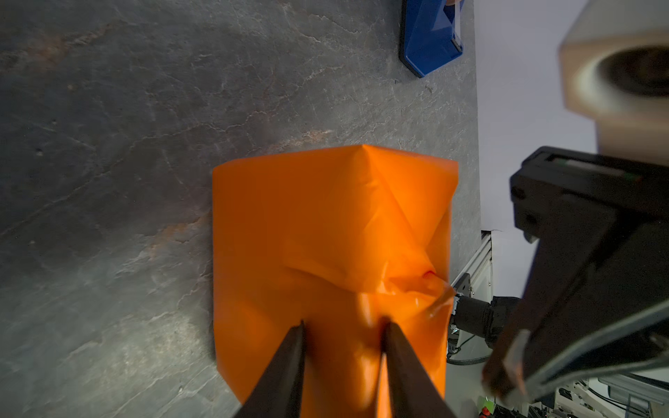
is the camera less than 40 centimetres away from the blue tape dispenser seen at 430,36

yes

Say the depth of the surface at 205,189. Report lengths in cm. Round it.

~16 centimetres

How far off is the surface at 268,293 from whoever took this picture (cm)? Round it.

~11 centimetres

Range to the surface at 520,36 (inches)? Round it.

~21 inches

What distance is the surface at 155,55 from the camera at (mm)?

~142 millimetres

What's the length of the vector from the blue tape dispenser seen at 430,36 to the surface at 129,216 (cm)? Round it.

~35 centimetres

